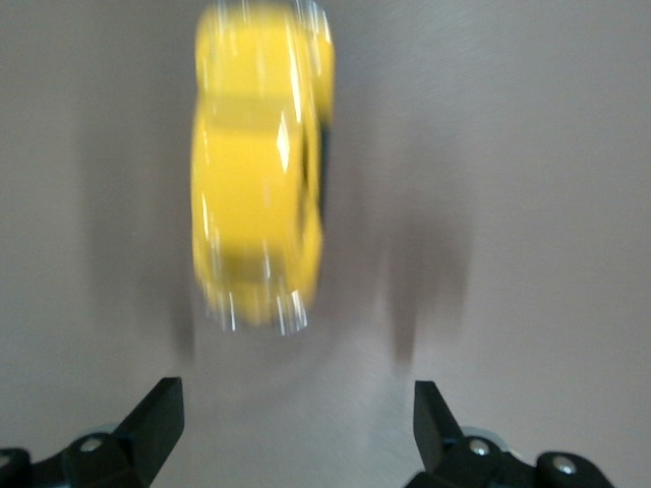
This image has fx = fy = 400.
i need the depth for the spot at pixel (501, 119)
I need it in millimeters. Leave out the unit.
150
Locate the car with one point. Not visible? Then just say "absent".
(262, 168)
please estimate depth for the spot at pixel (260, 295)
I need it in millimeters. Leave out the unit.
125
